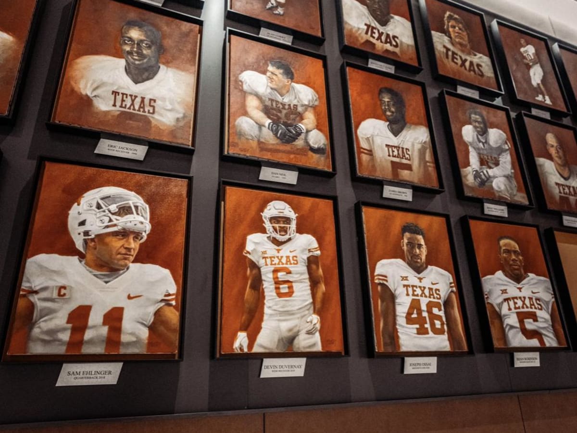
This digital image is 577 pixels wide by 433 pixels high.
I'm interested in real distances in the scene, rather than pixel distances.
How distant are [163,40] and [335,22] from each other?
34.0 inches

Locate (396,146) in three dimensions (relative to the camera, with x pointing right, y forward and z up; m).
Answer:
(0.47, 1.67, 0.30)

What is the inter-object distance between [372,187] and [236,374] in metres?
0.90

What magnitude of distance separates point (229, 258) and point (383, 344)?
24.1 inches

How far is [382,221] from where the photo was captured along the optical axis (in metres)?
1.52

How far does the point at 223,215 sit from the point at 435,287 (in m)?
0.86

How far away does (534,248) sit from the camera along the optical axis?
1.76 meters

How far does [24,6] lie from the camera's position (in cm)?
131

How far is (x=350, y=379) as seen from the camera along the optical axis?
1294 mm

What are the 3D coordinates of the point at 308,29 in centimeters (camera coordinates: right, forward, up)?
(9, 174, 85)

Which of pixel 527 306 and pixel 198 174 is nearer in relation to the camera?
pixel 198 174

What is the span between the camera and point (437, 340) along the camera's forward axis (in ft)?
4.63

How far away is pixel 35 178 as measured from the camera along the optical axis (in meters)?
1.12

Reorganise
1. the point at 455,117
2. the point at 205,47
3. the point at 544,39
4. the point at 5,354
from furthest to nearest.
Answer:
the point at 544,39 > the point at 455,117 > the point at 205,47 > the point at 5,354

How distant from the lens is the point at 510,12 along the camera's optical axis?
247cm

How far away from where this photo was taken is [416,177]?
1.66 meters

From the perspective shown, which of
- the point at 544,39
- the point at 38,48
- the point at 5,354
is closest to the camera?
the point at 5,354

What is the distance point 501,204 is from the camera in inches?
70.5

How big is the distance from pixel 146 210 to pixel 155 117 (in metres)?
0.35

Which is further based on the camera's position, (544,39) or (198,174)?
(544,39)

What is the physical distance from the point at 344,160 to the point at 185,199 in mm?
687

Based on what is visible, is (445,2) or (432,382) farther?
(445,2)

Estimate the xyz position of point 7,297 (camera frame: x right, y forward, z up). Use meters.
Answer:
(-0.76, 1.04, -0.22)
